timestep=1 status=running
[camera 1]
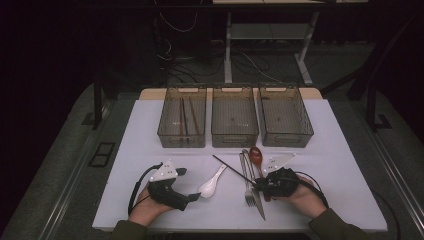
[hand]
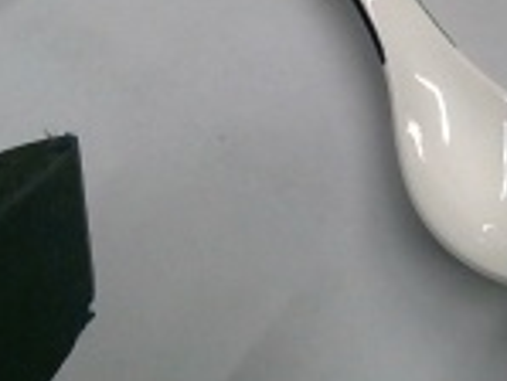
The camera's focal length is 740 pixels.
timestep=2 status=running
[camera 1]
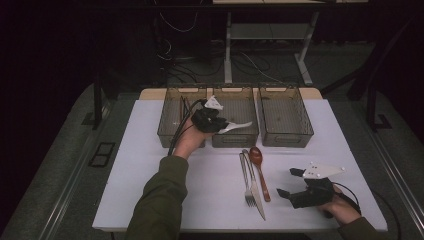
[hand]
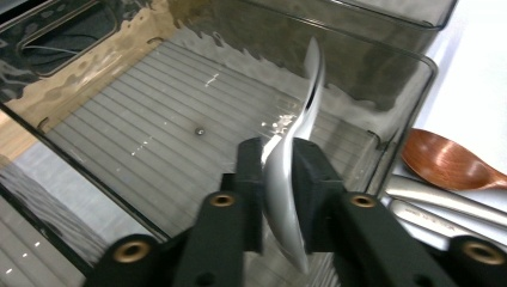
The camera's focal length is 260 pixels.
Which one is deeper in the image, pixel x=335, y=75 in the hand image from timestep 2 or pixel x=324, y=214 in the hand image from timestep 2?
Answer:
Pixel x=335, y=75 in the hand image from timestep 2.
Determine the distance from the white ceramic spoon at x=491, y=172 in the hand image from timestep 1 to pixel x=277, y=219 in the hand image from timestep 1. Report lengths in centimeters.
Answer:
approx 4.4 cm
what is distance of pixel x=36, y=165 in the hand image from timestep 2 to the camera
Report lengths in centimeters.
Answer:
Roughly 20.3 cm from the viewpoint.
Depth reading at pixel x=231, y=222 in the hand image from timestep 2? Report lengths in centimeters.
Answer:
I'd say 6.1 cm.
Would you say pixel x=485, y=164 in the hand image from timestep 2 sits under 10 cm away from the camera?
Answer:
no
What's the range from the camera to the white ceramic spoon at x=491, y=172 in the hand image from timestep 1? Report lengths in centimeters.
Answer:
Close to 14.5 cm.
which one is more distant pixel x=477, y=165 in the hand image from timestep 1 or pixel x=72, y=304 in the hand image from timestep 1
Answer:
I'd go with pixel x=477, y=165 in the hand image from timestep 1.
